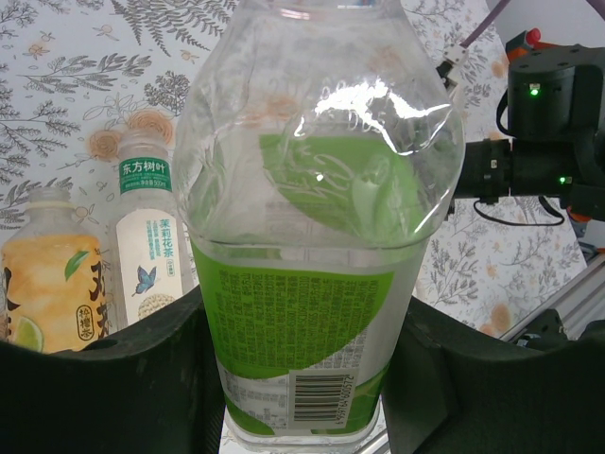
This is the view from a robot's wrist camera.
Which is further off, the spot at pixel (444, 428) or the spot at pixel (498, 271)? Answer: the spot at pixel (498, 271)
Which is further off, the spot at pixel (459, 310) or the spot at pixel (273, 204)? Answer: the spot at pixel (459, 310)
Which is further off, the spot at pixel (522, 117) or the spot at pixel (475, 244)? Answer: the spot at pixel (475, 244)
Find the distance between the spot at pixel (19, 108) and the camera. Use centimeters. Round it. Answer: about 31 cm
